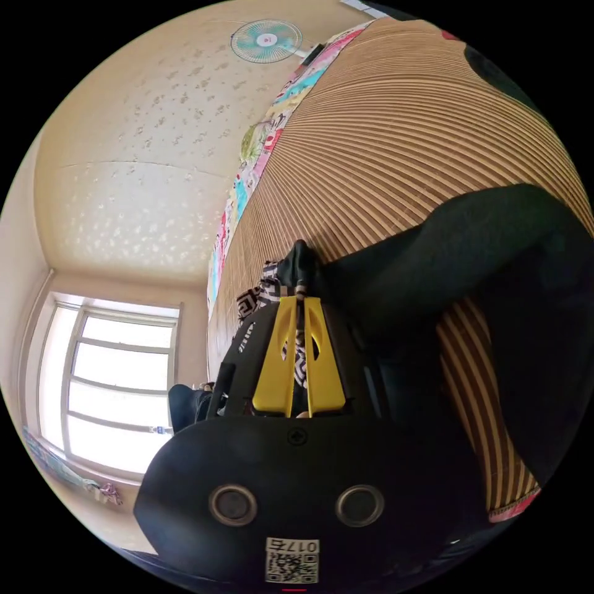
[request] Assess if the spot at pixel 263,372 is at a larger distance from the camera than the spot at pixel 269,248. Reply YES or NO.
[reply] NO
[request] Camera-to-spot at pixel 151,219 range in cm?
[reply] 116 cm
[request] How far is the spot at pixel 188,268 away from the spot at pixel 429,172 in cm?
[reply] 216 cm
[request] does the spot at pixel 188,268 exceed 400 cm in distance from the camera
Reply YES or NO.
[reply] NO
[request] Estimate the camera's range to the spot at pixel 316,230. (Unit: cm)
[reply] 22 cm
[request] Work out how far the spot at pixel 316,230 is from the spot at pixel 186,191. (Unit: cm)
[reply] 154 cm
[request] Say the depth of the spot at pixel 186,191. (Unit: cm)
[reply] 110 cm
